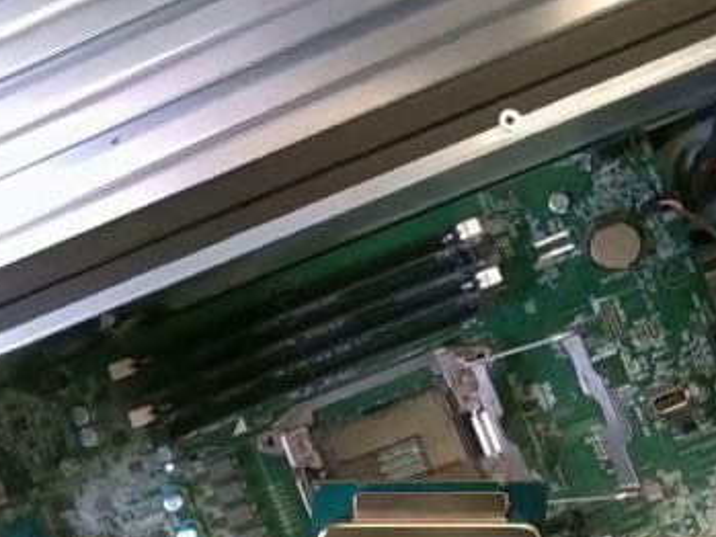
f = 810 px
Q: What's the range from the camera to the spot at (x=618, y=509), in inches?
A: In this image, the depth of the spot at (x=618, y=509) is roughly 12.6 in.
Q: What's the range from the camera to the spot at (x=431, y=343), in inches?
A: In this image, the depth of the spot at (x=431, y=343) is roughly 12.9 in.
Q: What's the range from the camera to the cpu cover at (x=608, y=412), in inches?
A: In this image, the depth of the cpu cover at (x=608, y=412) is roughly 12.7 in.
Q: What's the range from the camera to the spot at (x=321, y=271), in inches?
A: In this image, the depth of the spot at (x=321, y=271) is roughly 13.0 in.
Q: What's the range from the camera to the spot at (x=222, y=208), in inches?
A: In this image, the depth of the spot at (x=222, y=208) is roughly 7.1 in.
